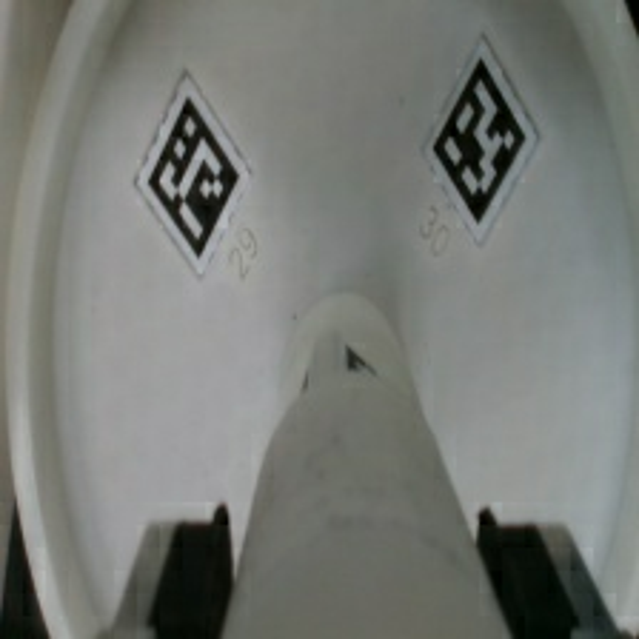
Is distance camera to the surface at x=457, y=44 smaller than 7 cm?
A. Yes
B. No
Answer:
B. No
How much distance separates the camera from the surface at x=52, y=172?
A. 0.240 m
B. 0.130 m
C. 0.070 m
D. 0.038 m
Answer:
B. 0.130 m
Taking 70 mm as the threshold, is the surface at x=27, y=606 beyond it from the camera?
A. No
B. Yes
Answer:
B. Yes
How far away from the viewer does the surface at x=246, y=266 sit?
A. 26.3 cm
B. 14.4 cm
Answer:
B. 14.4 cm
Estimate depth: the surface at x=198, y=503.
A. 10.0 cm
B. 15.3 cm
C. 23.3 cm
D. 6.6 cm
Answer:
B. 15.3 cm
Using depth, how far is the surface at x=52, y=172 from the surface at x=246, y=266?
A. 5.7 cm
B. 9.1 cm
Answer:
A. 5.7 cm
